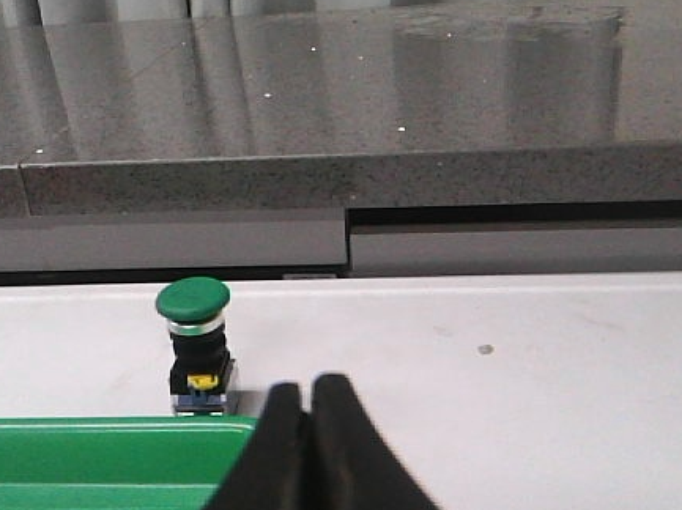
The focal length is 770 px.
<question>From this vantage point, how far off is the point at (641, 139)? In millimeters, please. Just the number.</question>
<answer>510</answer>
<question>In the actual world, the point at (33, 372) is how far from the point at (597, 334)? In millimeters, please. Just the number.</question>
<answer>348</answer>
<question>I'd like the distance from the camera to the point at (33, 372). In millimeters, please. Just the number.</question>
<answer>478</answer>
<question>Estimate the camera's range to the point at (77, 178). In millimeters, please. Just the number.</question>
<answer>529</answer>
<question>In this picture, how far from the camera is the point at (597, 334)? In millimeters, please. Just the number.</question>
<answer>486</answer>
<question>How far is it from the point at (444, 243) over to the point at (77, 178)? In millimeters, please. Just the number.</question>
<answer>261</answer>
